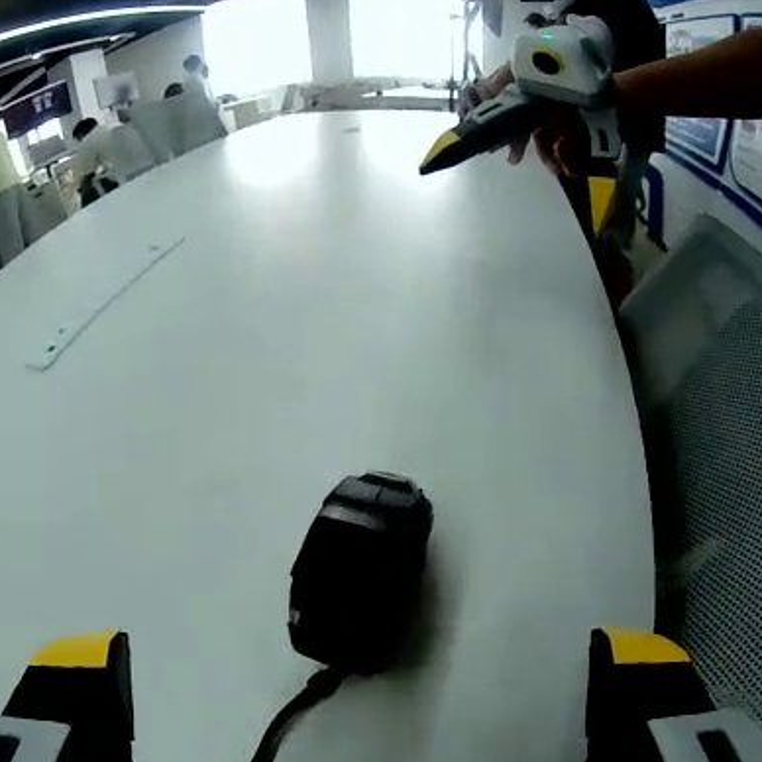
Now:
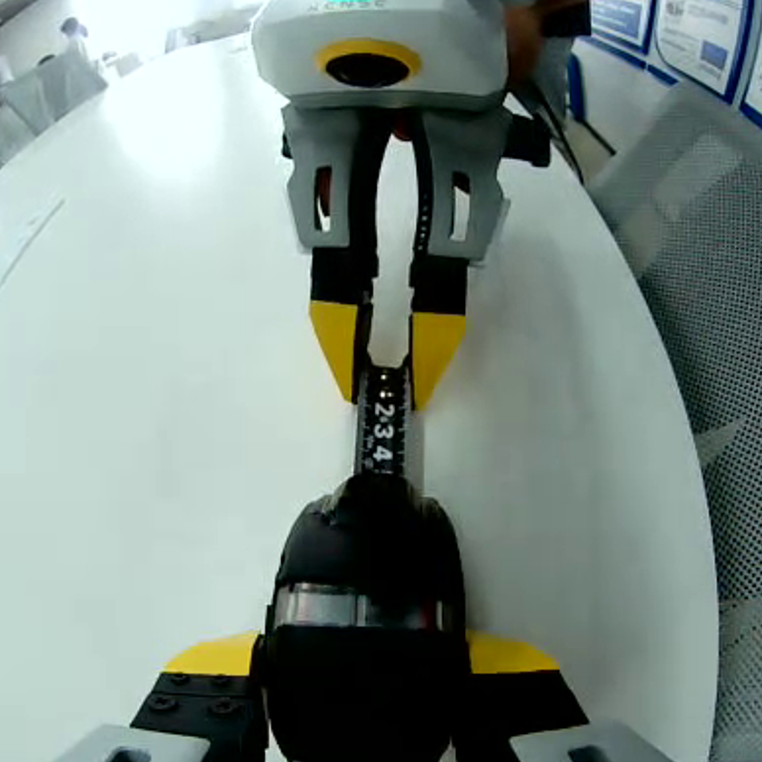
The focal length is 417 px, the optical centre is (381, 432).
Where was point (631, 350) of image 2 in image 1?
[623, 461]
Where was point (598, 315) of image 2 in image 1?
[602, 430]
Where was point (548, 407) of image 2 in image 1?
[541, 494]
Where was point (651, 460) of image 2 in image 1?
[618, 547]
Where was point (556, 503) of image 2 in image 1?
[530, 564]
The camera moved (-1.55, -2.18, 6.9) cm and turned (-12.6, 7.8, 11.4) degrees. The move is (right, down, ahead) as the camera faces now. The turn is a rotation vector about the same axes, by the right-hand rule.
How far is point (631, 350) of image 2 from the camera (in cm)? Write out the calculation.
Same point in image 1: (623, 461)
Lens distortion: too large to triangulate
Estimated depth ≈ 21.3 cm
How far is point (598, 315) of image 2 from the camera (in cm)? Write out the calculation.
Same point in image 1: (602, 430)
Lens distortion: too large to triangulate
Estimated depth ≈ 22.5 cm
